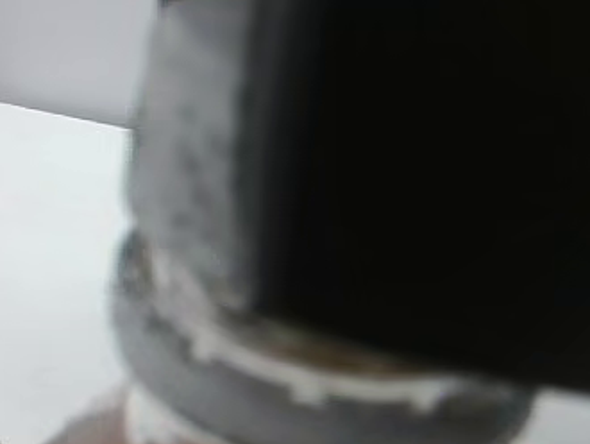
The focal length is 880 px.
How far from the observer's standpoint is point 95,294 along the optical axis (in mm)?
418

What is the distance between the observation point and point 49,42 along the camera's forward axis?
66.5 centimetres

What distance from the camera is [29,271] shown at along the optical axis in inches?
16.91

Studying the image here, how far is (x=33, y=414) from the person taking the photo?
325 millimetres

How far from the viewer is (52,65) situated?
2.205 feet

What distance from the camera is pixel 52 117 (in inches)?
26.15

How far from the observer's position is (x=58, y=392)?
340mm

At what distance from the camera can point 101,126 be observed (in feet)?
2.155

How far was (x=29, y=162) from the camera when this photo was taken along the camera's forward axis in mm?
570
